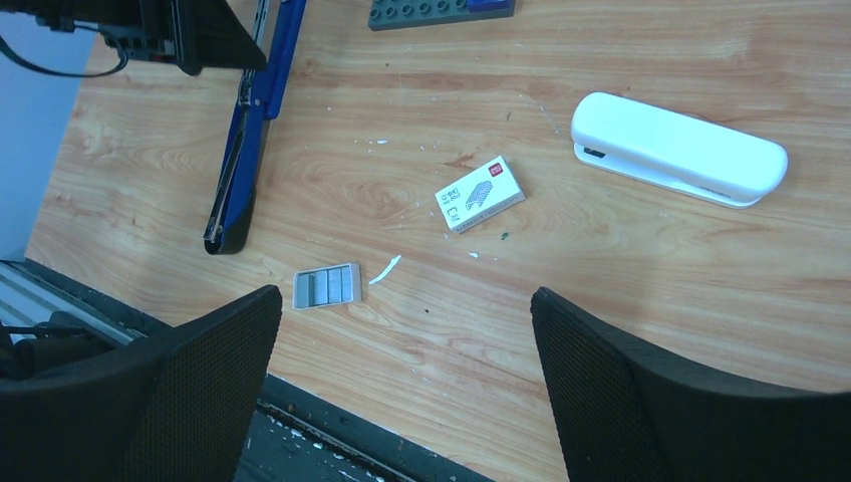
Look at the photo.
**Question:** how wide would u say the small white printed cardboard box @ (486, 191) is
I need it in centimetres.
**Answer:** 3.2 cm.

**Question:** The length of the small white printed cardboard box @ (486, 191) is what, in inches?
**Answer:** 2.1 in.

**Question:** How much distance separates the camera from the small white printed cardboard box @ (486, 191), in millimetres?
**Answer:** 291 mm.

